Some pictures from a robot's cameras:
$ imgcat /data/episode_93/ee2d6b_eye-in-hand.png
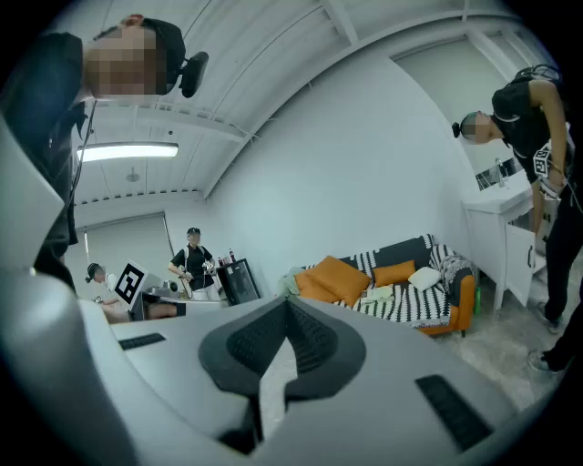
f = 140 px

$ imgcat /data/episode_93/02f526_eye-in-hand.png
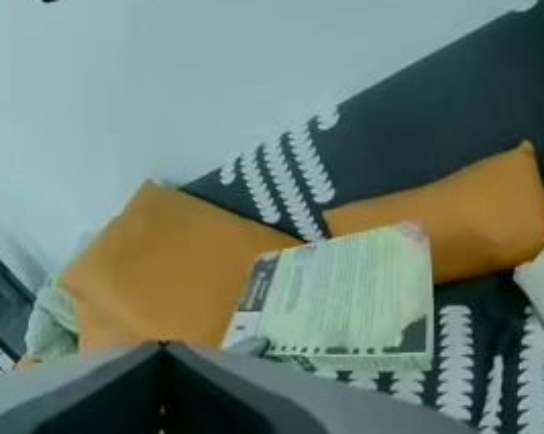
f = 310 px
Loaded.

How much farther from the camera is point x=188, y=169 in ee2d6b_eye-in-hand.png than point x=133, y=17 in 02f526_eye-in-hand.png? 1.7 meters
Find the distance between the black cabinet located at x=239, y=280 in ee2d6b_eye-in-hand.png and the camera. 2.1 meters
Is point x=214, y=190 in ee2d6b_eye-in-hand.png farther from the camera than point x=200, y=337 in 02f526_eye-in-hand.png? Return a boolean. true
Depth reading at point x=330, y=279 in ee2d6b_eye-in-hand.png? 1.2 meters
